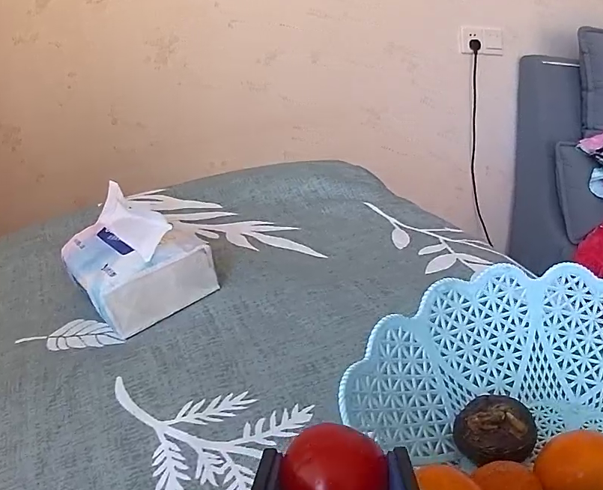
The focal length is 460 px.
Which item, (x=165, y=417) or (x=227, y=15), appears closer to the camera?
(x=165, y=417)

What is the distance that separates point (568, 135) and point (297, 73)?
895 mm

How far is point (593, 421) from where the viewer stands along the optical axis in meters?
0.197

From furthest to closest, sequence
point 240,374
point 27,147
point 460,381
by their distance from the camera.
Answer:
point 27,147 → point 240,374 → point 460,381

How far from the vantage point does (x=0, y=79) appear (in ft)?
2.853

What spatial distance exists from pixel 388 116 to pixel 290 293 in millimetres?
1034

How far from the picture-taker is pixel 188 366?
280mm

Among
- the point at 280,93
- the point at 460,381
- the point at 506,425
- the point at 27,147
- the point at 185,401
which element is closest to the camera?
the point at 506,425

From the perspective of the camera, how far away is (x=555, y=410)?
0.210m

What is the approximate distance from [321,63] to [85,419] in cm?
108.6

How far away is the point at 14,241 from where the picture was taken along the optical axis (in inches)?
17.71

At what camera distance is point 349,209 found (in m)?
0.469

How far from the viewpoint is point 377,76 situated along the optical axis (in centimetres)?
120.7

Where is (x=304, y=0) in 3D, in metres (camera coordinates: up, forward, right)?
(0.633, 1.066, -0.003)

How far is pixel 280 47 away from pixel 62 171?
0.604 metres

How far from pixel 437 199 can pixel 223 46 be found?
2.612ft

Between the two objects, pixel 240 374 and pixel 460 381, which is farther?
pixel 240 374

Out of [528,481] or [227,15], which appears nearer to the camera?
[528,481]

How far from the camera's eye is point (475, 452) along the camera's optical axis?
0.184 metres

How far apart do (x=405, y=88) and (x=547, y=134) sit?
50.1 cm

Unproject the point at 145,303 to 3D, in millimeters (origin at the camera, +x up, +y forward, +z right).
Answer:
(-39, 318, -112)

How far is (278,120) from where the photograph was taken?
116.3 cm

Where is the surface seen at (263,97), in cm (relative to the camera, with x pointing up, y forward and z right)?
(37.8, 112.7, -9.9)
